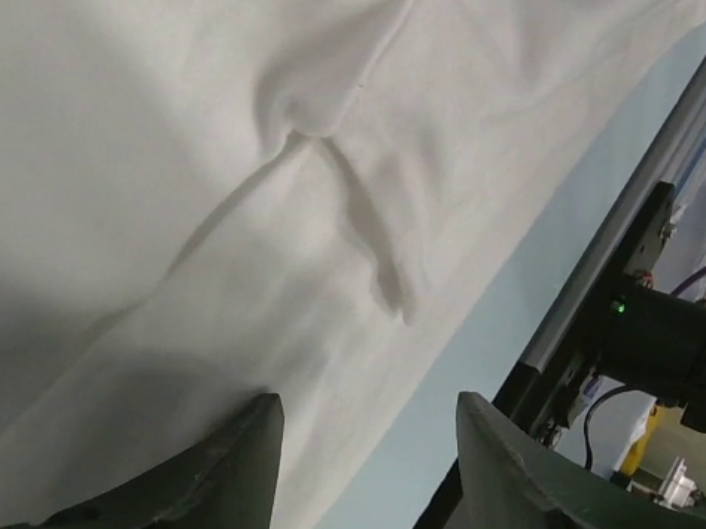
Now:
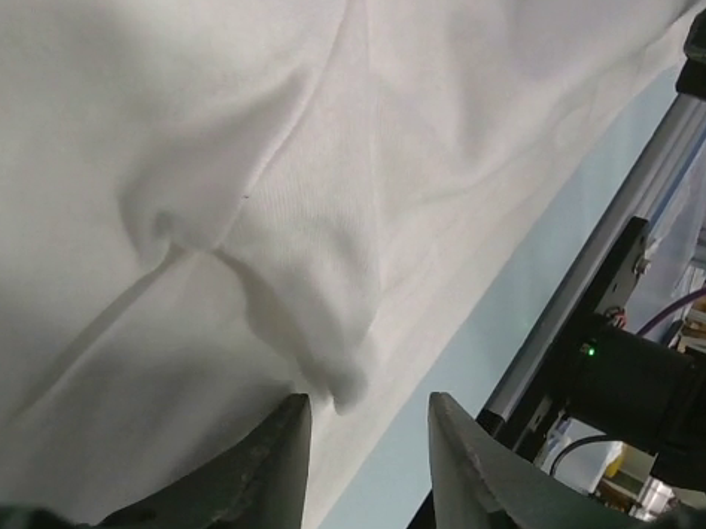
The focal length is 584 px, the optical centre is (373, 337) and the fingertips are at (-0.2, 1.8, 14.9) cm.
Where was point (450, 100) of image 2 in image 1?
[513, 26]
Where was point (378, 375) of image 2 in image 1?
[439, 293]
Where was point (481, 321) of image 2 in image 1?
[523, 263]
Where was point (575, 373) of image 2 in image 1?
[606, 328]
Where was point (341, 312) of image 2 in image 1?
[421, 213]
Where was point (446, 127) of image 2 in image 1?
[509, 48]
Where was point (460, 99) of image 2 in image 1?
[521, 27]
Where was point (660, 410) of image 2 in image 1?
[689, 361]
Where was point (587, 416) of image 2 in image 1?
[618, 372]
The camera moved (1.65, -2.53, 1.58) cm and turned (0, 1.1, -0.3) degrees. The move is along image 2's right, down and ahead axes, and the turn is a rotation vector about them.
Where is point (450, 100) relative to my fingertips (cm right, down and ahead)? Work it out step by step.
Match in image 1: (513, 26)
Lens distortion: small
Without the rotation = (513, 26) rotated by (0, -1.1, 0.3) degrees = (503, 28)
Parallax in y = 28 - 100 = -72 px
Pixels from centre = 28 - 337 = -309 px
Depth = (focal length · move down - pixels from centre · move ahead) / parallax = (584 · (-2.53) - (-309) · 1.58) / (-72) = (-1477.52 - (-488.22)) / (-72) = -989.3 / (-72) = 13.7 cm
Right of the camera = (x - centre x) · depth / focal length = (450 - 373) · 13.7 / 584 = 1.8 cm
Down from the camera = (y - centre y) · depth / focal length = (100 - 337) · 13.7 / 584 = -5.6 cm
From the fingertips = (right, down, depth) - fingertips = (1.8, -5.6, 13.7) - (-0.2, 1.8, 14.9) = (2.0, -7.4, -1.2) cm
Would the fingertips close on that exact spot? no
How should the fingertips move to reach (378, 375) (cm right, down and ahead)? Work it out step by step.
Match in image 1: (439, 293)
Lens distortion: small
Without the rotation = (439, 293) rotated by (0, -1.1, 0.3) degrees = (428, 293)
Parallax in y = 293 - 375 = -82 px
Pixels from centre = 293 - 337 = -44 px
Depth = (focal length · move down - pixels from centre · move ahead) / parallax = (584 · (-2.53) - (-44) · 1.58) / (-82) = (-1477.52 - (-69.52)) / (-82) = -1408 / (-82) = 17.2 cm
Right of the camera = (x - centre x) · depth / focal length = (378 - 373) · 17.2 / 584 = 0.1 cm
Down from the camera = (y - centre y) · depth / focal length = (375 - 337) · 17.2 / 584 = 1.1 cm
From the fingertips = (right, down, depth) - fingertips = (0.1, 1.1, 17.2) - (-0.2, 1.8, 14.9) = (0.3, -0.7, 2.3) cm
Would the fingertips close on that exact spot? no
